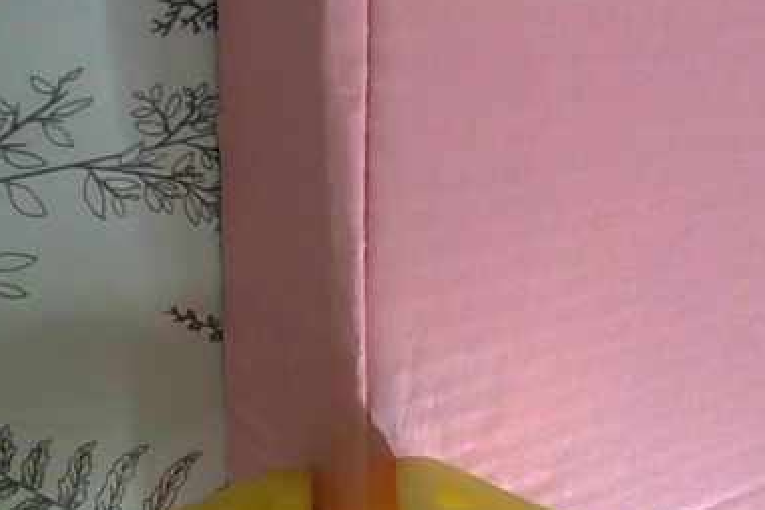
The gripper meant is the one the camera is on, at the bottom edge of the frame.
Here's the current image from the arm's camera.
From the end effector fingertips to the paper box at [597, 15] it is three inches.
